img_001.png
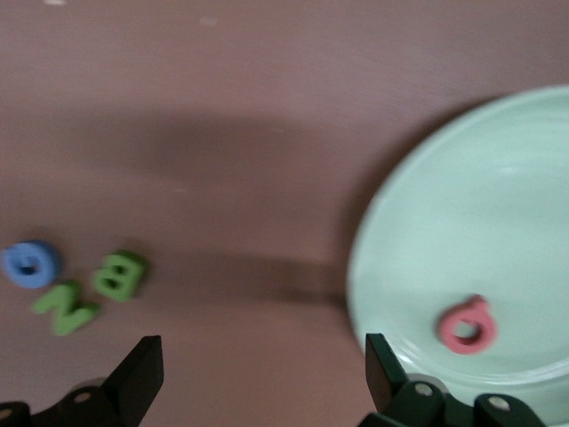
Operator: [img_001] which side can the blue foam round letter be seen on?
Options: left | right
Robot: left
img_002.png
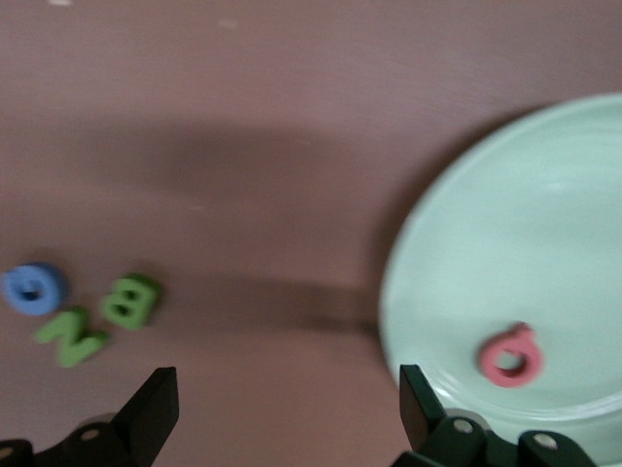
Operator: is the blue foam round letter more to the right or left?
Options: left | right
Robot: left
